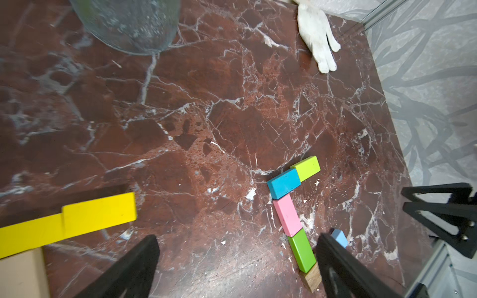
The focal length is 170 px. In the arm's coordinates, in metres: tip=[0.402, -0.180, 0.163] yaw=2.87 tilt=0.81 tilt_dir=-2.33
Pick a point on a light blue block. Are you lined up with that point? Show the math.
Light blue block: at (285, 182)
Going straight down, the gripper lands at: (188, 212)
Offset right in the picture ≈ 0.160 m
Offset up in the picture ≈ 0.040 m
Picture right, in the arm's axes = (cos(yaw), sin(yaw)) = (cos(2.87), sin(2.87)) = (-0.963, 0.268)
Picture up, in the arm's axes = (-sin(yaw), cos(yaw)) = (-0.268, -0.963)
Move = offset right × picture right + offset up × picture up = 0.160 × (-0.963, 0.268) + 0.040 × (-0.268, -0.963) = (-0.165, 0.004) m
Target = tip + move = (0.402, -0.180) + (-0.165, 0.004) = (0.237, -0.176) m
Distance to move = √((-0.165)² + 0.004²) = 0.165 m
Lined up (within 0.02 m)? 0.165 ≥ 0.02, so no
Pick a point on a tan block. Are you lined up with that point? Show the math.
Tan block: at (312, 277)
Going straight down, the gripper lands at: (188, 212)
Offset right in the picture ≈ 0.208 m
Offset up in the picture ≈ -0.106 m
Picture right, in the arm's axes = (cos(yaw), sin(yaw)) = (cos(2.87), sin(2.87)) = (-0.963, 0.268)
Picture up, in the arm's axes = (-sin(yaw), cos(yaw)) = (-0.268, -0.963)
Move = offset right × picture right + offset up × picture up = 0.208 × (-0.963, 0.268) + (-0.106) × (-0.268, -0.963) = (-0.172, 0.158) m
Target = tip + move = (0.402, -0.180) + (-0.172, 0.158) = (0.230, -0.022) m
Distance to move = √((-0.172)² + 0.158²) = 0.234 m
Lined up (within 0.02 m)? 0.234 ≥ 0.02, so no
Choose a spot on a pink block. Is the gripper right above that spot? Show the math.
Pink block: at (284, 204)
Going straight down, the gripper lands at: (188, 212)
Offset right in the picture ≈ 0.154 m
Offset up in the picture ≈ 0.007 m
Picture right, in the arm's axes = (cos(yaw), sin(yaw)) = (cos(2.87), sin(2.87)) = (-0.963, 0.268)
Picture up, in the arm's axes = (-sin(yaw), cos(yaw)) = (-0.268, -0.963)
Move = offset right × picture right + offset up × picture up = 0.154 × (-0.963, 0.268) + 0.007 × (-0.268, -0.963) = (-0.150, 0.035) m
Target = tip + move = (0.402, -0.180) + (-0.150, 0.035) = (0.252, -0.145) m
Distance to move = √((-0.150)² + 0.035²) = 0.154 m
Lined up (within 0.02 m)? 0.154 ≥ 0.02, so no
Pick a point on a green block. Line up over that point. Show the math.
Green block: at (298, 241)
Going straight down, the gripper lands at: (188, 212)
Offset right in the picture ≈ 0.182 m
Offset up in the picture ≈ -0.051 m
Picture right, in the arm's axes = (cos(yaw), sin(yaw)) = (cos(2.87), sin(2.87)) = (-0.963, 0.268)
Picture up, in the arm's axes = (-sin(yaw), cos(yaw)) = (-0.268, -0.963)
Move = offset right × picture right + offset up × picture up = 0.182 × (-0.963, 0.268) + (-0.051) × (-0.268, -0.963) = (-0.162, 0.098) m
Target = tip + move = (0.402, -0.180) + (-0.162, 0.098) = (0.240, -0.082) m
Distance to move = √((-0.162)² + 0.098²) = 0.189 m
Lined up before the move (within 0.02 m)? 0.189 ≥ 0.02, so no
